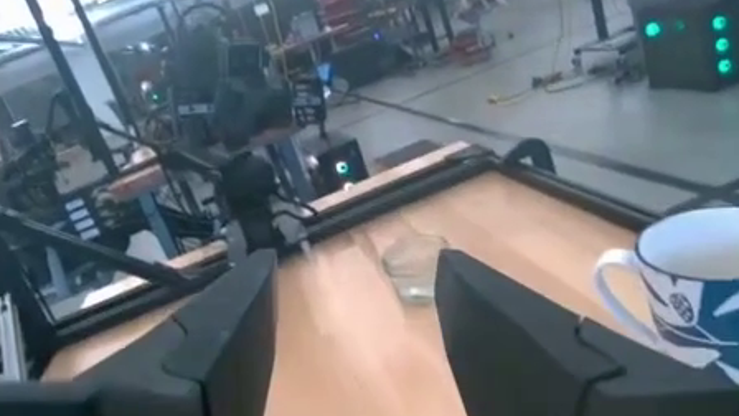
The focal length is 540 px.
Measured from the camera, the point at column 635, row 159 is 9 feet away.
Of the two, the point at column 581, row 129 and the point at column 63, row 141, the farther is the point at column 581, row 129.
Measured point to point, the point at column 465, row 15 and the point at column 647, row 93 are 7 feet apart.
The extra depth of the point at column 682, row 177 over the point at column 611, row 377 is 8 feet.
Comparing how far the point at column 647, row 93 and the point at column 465, row 15 are from the camera, the farther is the point at column 465, row 15.
